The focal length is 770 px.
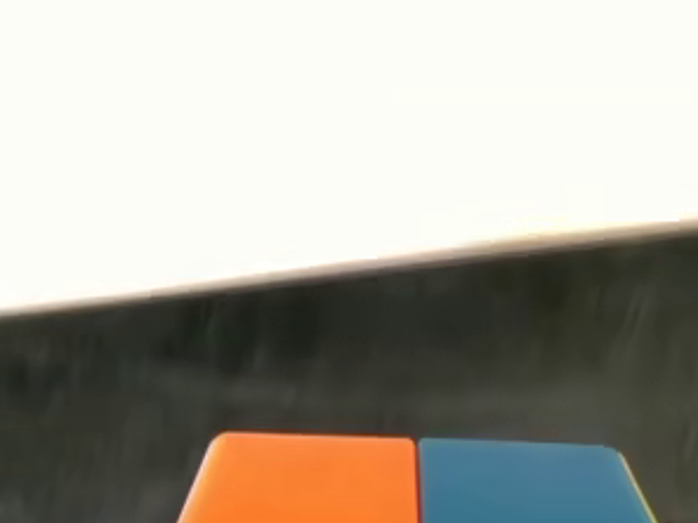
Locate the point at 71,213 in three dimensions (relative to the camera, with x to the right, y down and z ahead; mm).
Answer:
(-83, -14, 235)

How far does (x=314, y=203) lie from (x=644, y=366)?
15.2cm

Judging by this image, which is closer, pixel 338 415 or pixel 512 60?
pixel 512 60

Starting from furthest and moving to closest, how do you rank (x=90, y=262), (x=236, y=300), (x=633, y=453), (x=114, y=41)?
1. (x=236, y=300)
2. (x=633, y=453)
3. (x=114, y=41)
4. (x=90, y=262)

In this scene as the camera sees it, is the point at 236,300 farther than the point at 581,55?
Yes

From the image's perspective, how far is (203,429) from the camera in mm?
300

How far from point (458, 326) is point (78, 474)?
0.159 metres

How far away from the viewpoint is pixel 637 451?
28.6 cm

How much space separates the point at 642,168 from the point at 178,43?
0.149m

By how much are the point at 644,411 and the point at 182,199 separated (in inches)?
7.42

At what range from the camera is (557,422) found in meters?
0.292

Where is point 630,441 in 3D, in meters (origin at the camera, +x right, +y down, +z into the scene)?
(0.108, 0.069, 0.287)

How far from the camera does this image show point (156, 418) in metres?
0.303

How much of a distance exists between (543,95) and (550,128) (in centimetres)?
1.1

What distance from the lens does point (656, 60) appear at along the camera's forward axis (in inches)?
9.42

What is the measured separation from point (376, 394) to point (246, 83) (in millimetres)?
127

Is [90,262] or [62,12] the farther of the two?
[62,12]

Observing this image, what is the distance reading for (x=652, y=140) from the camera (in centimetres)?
23.0

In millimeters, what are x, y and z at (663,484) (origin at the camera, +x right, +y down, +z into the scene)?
(119, 84, 283)

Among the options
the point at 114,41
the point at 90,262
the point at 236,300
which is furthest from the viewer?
the point at 236,300

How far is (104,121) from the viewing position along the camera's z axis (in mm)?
245

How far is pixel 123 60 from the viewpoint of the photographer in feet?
0.824

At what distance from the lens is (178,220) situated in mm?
233
